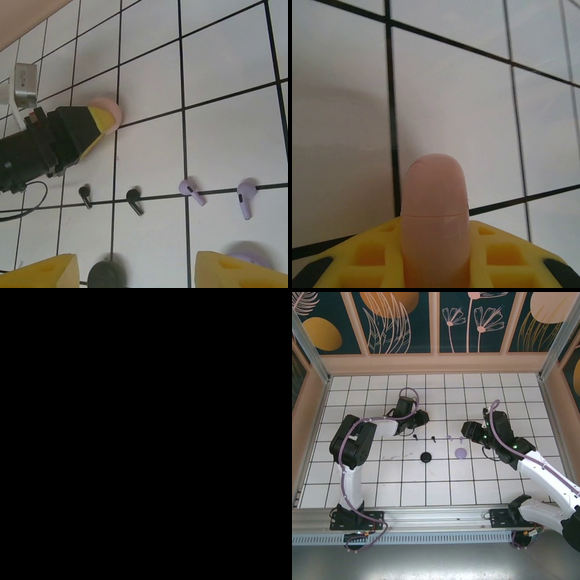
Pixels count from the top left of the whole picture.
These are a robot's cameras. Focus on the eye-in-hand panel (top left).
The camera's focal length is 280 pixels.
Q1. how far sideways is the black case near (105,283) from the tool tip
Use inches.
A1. Around 1.2 inches left.

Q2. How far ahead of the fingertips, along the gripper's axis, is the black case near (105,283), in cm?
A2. 14.6 centimetres or so.

